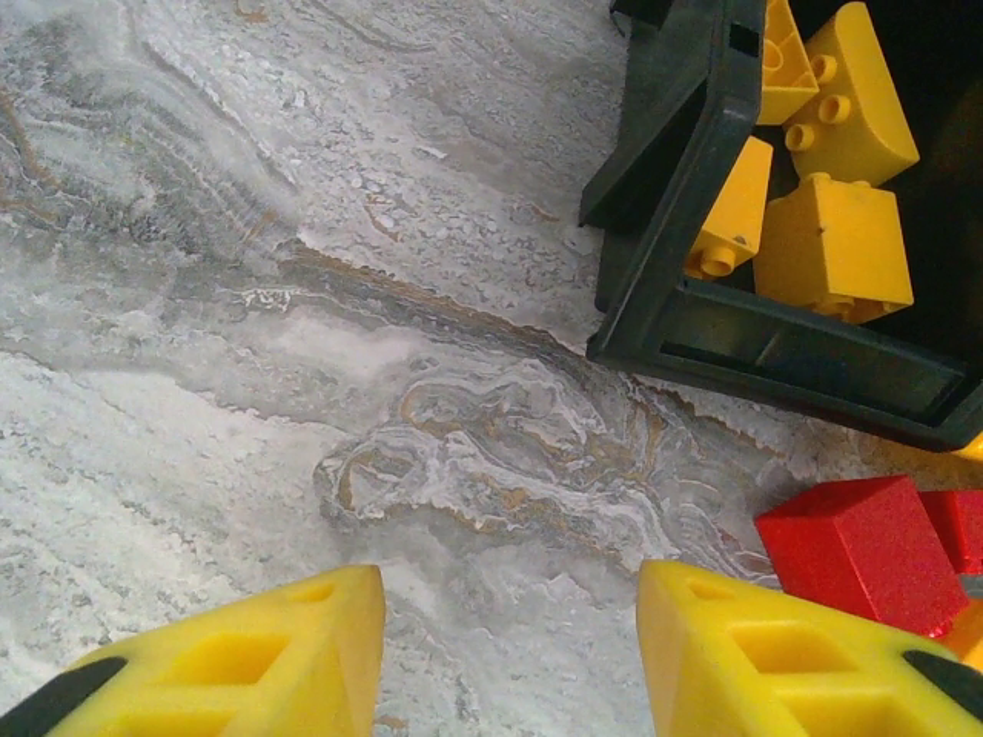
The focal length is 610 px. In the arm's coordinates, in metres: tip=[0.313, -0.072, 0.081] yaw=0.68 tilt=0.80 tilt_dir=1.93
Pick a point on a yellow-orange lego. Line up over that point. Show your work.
Yellow-orange lego: pixel (851, 134)
Spot straight below the gripper: (425, 579)
Error right in the picture: about 0.133 m
Error up in the picture: about 0.142 m
Picture right, in the arm's axes = (cos(yaw), sin(yaw)) = (cos(0.68), sin(0.68)) = (0.778, 0.629)
Picture up, in the arm's axes = (-sin(yaw), cos(yaw)) = (-0.629, 0.778)
Move = error right * picture right + error up * picture up = 0.133 * (0.778, 0.629) + 0.142 * (-0.629, 0.778) = (0.014, 0.194) m
Goal = tip + move = (0.313, -0.072) + (0.014, 0.194) = (0.327, 0.122) m
Length of the move = sqrt(0.014^2 + 0.194^2) = 0.195 m
Lined up before moving (within 0.02 m)? 0.195 >= 0.02, so no
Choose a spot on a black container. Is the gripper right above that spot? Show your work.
Black container: pixel (899, 376)
Spot straight below the gripper: (425, 579)
Error right in the picture: about 0.122 m
Error up in the picture: about 0.053 m
Picture right, in the arm's axes = (cos(yaw), sin(yaw)) = (cos(0.68), sin(0.68)) = (0.778, 0.629)
Picture up, in the arm's axes = (-sin(yaw), cos(yaw)) = (-0.629, 0.778)
Move = error right * picture right + error up * picture up = 0.122 * (0.778, 0.629) + 0.053 * (-0.629, 0.778) = (0.062, 0.118) m
Goal = tip + move = (0.313, -0.072) + (0.062, 0.118) = (0.375, 0.046) m
Length of the move = sqrt(0.062^2 + 0.118^2) = 0.133 m
Lined up (within 0.02 m)? 0.133 >= 0.02, so no
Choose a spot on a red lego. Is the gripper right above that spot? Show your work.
Red lego: pixel (954, 510)
Spot straight below the gripper: (425, 579)
Error right in the picture: about 0.147 m
Error up in the picture: about 0.018 m
Picture right, in the arm's axes = (cos(yaw), sin(yaw)) = (cos(0.68), sin(0.68)) = (0.778, 0.629)
Picture up, in the arm's axes = (-sin(yaw), cos(yaw)) = (-0.629, 0.778)
Move = error right * picture right + error up * picture up = 0.147 * (0.778, 0.629) + 0.018 * (-0.629, 0.778) = (0.103, 0.106) m
Goal = tip + move = (0.313, -0.072) + (0.103, 0.106) = (0.416, 0.034) m
Length of the move = sqrt(0.103^2 + 0.106^2) = 0.148 m
Lined up (within 0.02 m)? 0.148 >= 0.02, so no
